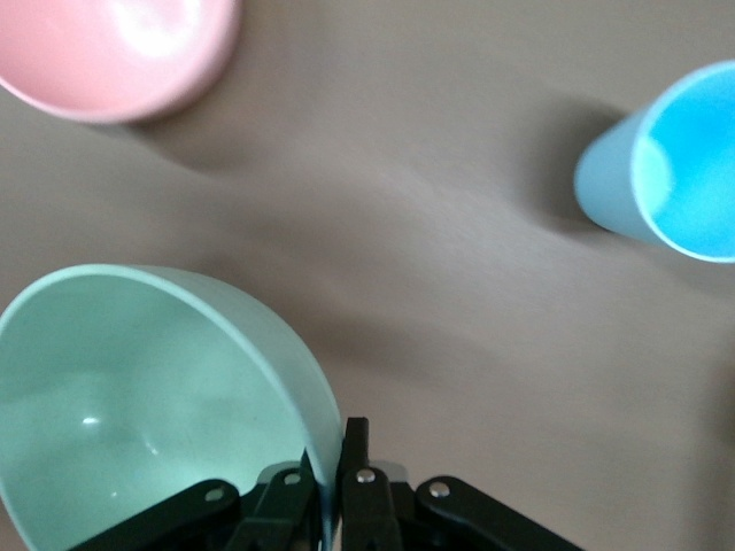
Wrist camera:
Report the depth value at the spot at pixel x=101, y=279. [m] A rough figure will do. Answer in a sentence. The camera is separated from the spot at pixel x=101, y=279 by 0.14 m.
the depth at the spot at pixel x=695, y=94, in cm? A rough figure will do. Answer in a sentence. From where the picture was taken, the spot at pixel x=695, y=94 is about 18 cm away.
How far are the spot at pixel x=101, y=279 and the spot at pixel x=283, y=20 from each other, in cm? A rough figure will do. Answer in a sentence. A string stretched from the spot at pixel x=101, y=279 to the spot at pixel x=283, y=20 would measure 18 cm.
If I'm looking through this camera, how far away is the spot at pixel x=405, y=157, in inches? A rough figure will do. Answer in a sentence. From the viewpoint of this photo, the spot at pixel x=405, y=157 is 10 in away.
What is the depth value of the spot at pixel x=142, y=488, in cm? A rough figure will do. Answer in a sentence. The camera is separated from the spot at pixel x=142, y=488 by 18 cm.
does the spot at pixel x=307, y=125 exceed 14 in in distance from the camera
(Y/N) N
